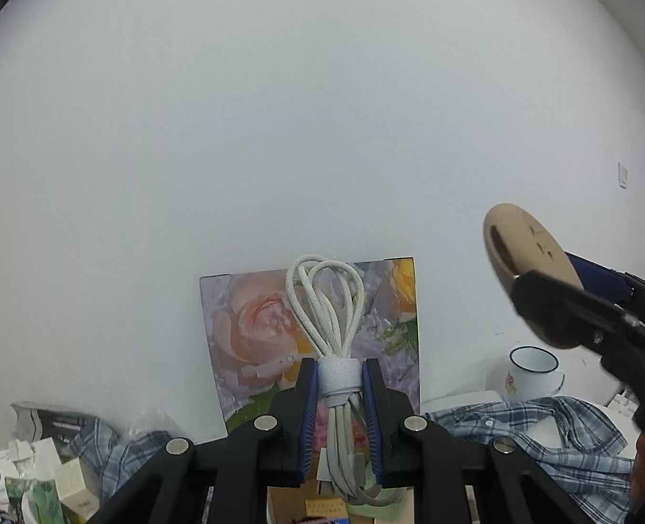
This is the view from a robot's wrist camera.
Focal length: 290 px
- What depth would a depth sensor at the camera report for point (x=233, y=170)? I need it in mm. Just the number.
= 361
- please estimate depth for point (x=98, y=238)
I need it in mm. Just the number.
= 329
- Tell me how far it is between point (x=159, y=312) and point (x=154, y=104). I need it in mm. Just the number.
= 294
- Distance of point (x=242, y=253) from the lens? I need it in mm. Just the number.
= 380
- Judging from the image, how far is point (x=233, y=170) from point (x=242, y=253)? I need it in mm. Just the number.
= 111
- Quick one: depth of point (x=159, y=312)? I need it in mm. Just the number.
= 365
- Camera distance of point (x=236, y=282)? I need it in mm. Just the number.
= 371
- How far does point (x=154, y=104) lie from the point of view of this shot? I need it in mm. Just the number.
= 319
